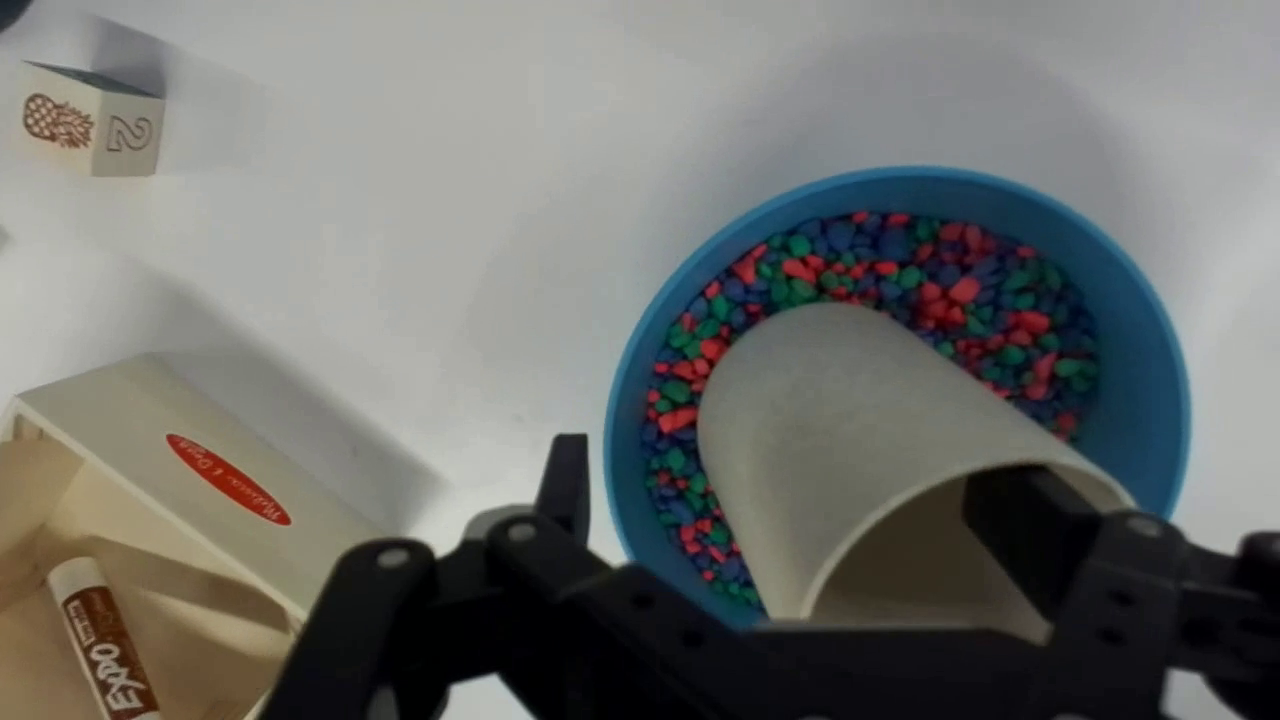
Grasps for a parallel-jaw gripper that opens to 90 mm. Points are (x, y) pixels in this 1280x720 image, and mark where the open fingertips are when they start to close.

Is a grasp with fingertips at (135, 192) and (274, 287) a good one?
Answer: No

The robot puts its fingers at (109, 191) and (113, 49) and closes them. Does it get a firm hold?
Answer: Yes

